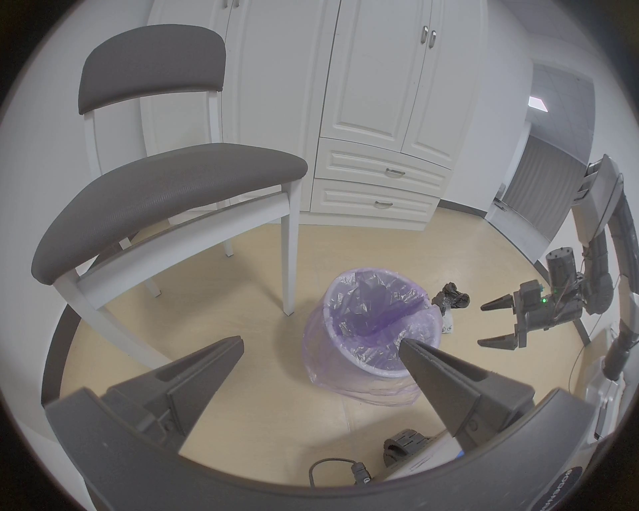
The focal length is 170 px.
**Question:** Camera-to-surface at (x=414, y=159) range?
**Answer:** 0.731m.

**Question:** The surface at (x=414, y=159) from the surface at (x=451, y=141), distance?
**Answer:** 0.267m.

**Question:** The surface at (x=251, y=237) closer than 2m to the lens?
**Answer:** Yes.

